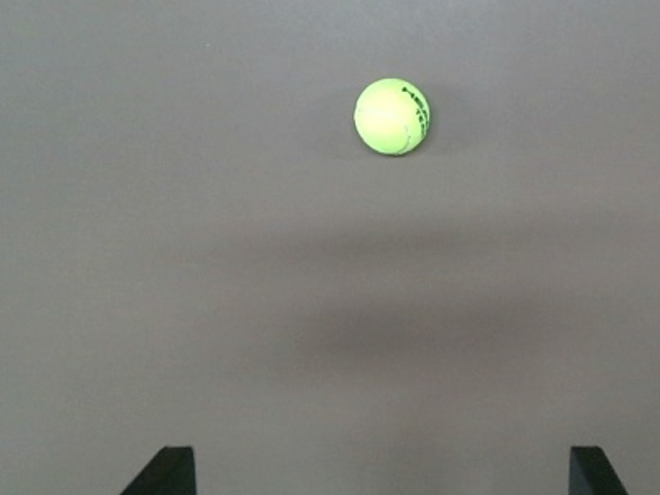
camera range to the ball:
53.6 cm
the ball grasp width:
6.7 cm
